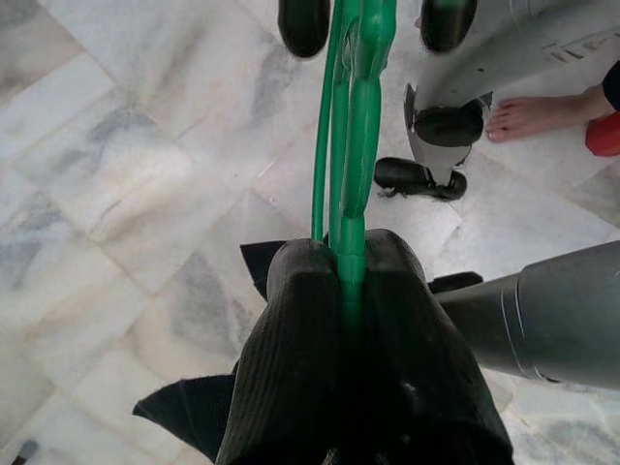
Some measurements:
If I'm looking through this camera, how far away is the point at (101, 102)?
It's 0.841 meters away.
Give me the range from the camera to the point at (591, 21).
Looks like 0.259 meters.
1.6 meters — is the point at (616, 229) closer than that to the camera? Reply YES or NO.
YES
